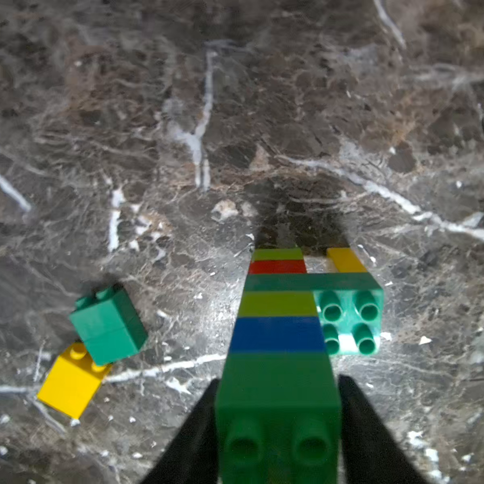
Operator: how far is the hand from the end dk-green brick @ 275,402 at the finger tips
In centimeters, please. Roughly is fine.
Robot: 3
